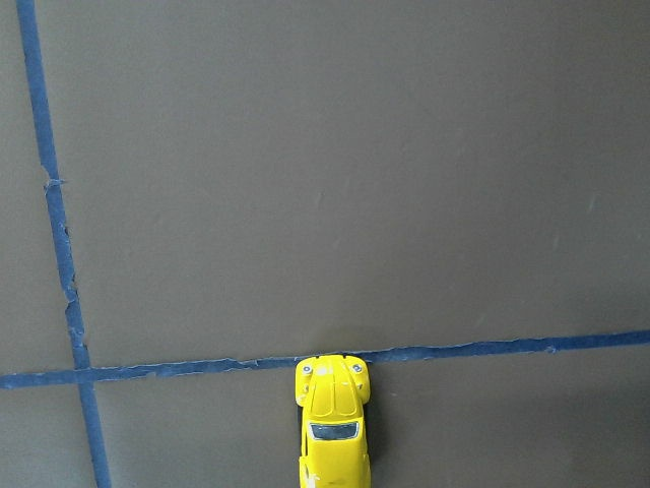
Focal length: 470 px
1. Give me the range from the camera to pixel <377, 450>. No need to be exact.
33cm.
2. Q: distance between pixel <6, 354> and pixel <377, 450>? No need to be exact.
25cm.
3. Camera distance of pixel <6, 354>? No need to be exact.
31cm.
